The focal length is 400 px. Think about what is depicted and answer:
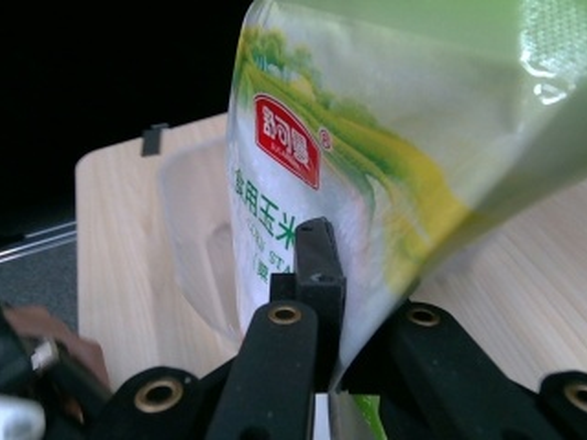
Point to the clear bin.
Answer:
(195, 228)

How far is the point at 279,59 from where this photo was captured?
0.12 m

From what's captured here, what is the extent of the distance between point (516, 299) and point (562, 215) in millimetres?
105

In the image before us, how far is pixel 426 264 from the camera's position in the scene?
0.07 metres

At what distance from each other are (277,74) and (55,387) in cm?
15.5

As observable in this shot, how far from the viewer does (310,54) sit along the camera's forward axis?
10.3 centimetres

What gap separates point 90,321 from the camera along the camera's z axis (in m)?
0.32

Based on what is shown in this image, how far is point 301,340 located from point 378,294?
0.060 feet

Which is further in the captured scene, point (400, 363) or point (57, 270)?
point (57, 270)

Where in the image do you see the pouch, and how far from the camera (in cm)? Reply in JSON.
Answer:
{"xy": [413, 138], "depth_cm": 7.4}

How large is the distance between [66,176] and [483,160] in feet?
3.80

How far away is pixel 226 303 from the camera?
32.8cm

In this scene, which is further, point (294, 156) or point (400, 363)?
point (294, 156)

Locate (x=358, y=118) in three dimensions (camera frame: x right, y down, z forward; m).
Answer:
(0.014, -0.022, 0.087)

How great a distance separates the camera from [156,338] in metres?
0.31

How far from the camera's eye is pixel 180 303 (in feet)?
1.08

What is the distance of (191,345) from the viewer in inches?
12.07

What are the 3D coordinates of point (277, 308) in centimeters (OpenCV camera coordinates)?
(-0.3, 1.6, 7.2)

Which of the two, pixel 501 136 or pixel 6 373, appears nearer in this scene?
pixel 501 136
